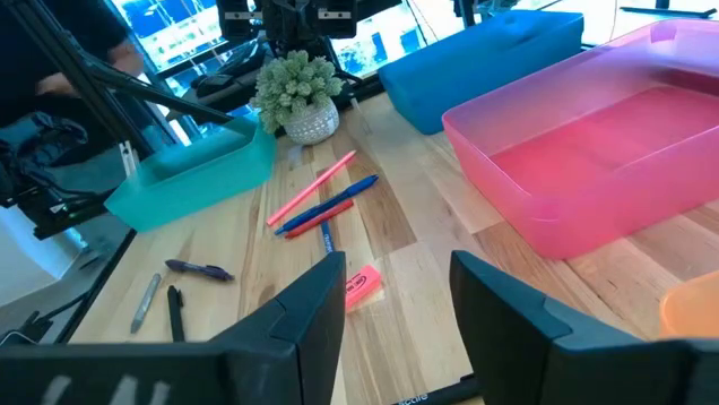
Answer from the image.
Pixel (331, 338) has a depth from the camera of 3.2 in.
Measured point to point, pixel (153, 235) and pixel (585, 325) are 24.4 in apart.
Of pixel (656, 42) and pixel (153, 235), the one sitting further away is pixel (153, 235).
From the look of it, pixel (365, 78) is 29.2 in from the camera.
The picture puts pixel (585, 325) at a depth of 2.5 in.
